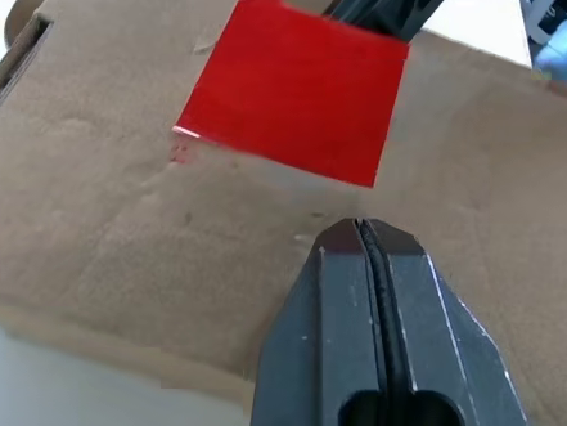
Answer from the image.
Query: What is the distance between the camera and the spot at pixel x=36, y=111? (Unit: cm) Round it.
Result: 11
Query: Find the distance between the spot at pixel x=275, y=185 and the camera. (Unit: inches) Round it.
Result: 4
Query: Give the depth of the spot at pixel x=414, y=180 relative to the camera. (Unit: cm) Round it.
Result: 11
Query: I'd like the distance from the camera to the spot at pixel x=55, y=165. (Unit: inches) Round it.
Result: 4
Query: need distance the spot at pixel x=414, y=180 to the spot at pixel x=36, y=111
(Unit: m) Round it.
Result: 0.08
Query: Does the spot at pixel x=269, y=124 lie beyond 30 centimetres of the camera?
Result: no
